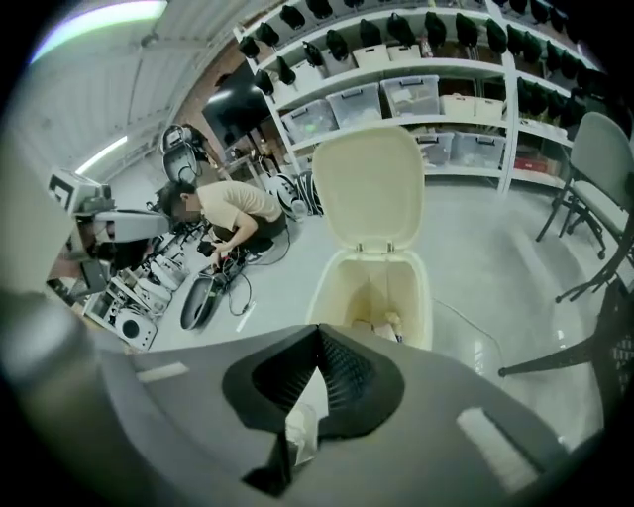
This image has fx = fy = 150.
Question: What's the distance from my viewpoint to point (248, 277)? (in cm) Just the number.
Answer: 108.4

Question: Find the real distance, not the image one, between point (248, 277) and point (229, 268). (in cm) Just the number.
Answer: 20.5

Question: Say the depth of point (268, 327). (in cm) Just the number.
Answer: 76.3

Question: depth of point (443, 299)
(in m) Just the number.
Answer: 0.538

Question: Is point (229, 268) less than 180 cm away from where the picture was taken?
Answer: Yes

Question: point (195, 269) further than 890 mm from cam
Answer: Yes

